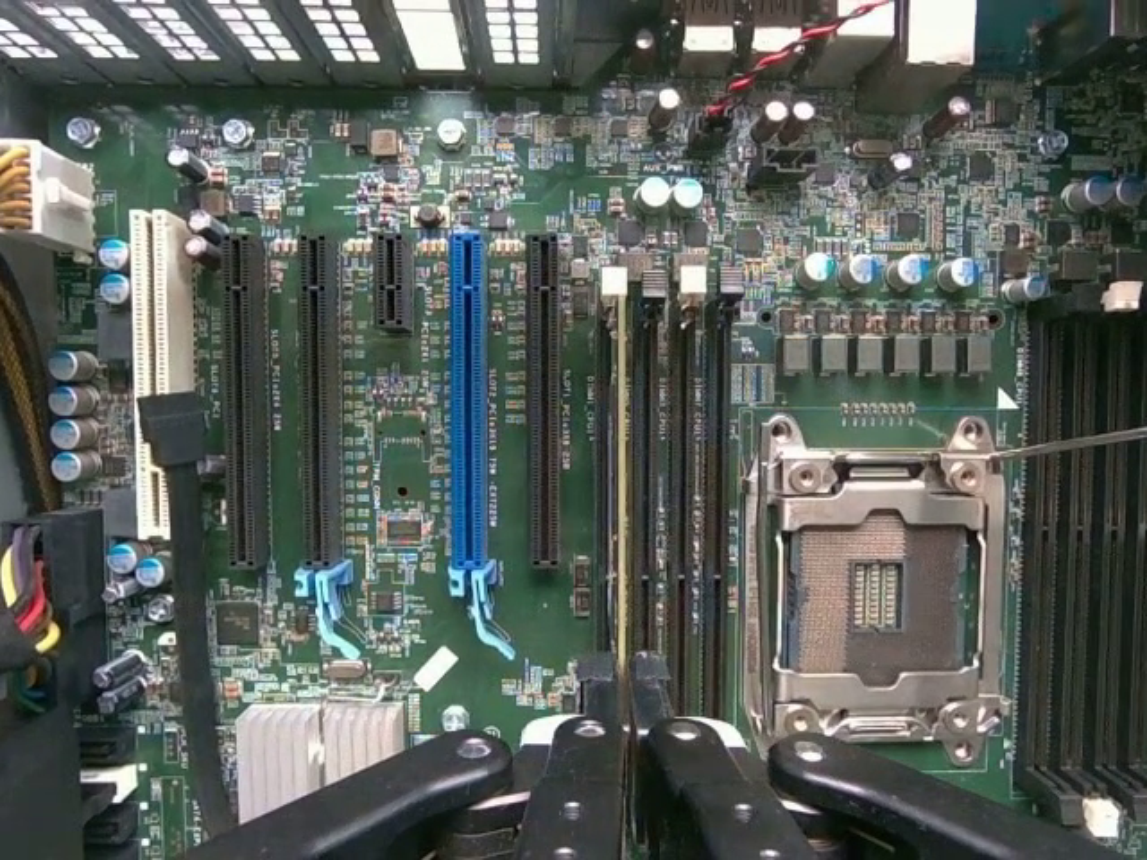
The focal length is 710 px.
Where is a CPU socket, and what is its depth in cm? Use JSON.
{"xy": [873, 547], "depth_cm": 20.1}
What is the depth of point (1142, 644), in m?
0.205
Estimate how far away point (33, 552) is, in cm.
17.0
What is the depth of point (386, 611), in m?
0.200
